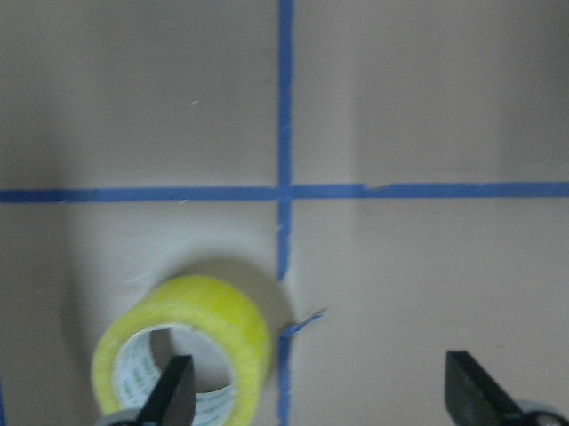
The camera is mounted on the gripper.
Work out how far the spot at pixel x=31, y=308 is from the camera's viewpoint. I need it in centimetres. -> About 32.0 cm
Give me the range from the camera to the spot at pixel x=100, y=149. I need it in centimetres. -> About 29.1 cm
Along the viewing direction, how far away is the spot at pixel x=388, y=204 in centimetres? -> About 27.5 cm
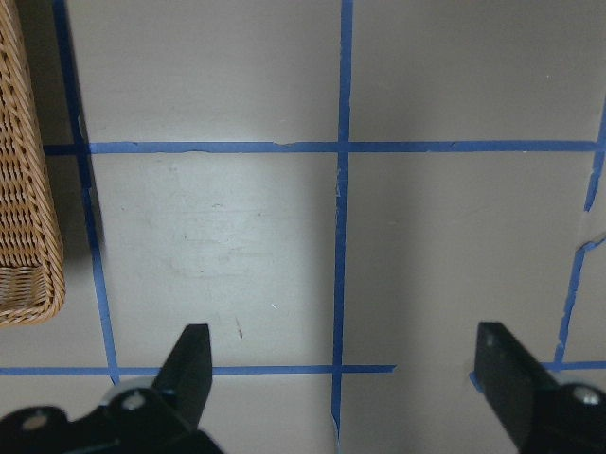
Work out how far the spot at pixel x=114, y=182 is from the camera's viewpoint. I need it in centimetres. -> About 40.6 cm
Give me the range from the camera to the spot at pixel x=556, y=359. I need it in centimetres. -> About 47.5 cm
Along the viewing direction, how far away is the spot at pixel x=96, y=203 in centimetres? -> About 41.2 cm
